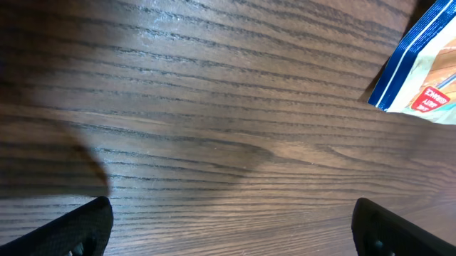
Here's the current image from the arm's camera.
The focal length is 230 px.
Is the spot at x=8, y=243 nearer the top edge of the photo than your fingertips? No.
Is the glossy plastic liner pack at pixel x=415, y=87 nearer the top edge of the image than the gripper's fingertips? Yes.
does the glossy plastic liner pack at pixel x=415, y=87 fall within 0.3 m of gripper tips Yes.
